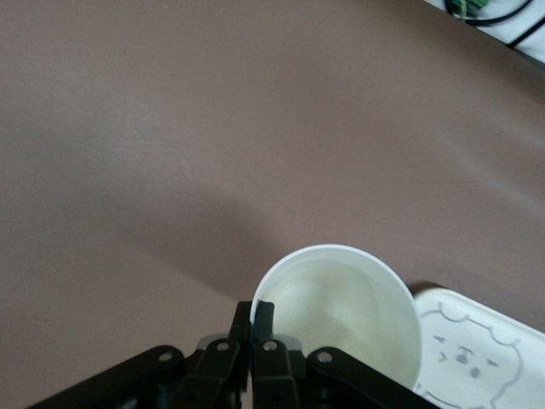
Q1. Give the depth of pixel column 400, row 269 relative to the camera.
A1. Depth: 295 mm.

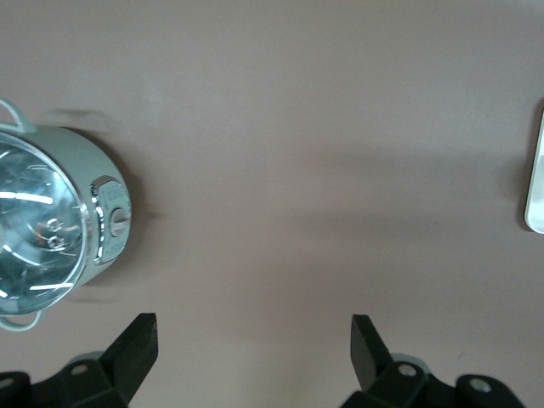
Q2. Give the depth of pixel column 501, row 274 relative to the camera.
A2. Depth: 556 mm.

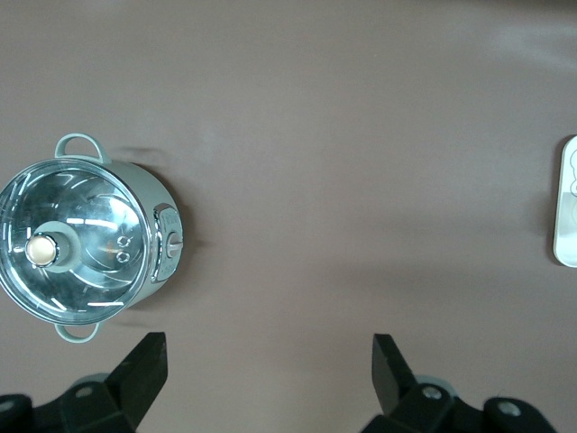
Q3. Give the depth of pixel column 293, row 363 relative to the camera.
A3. Depth: 633 mm.

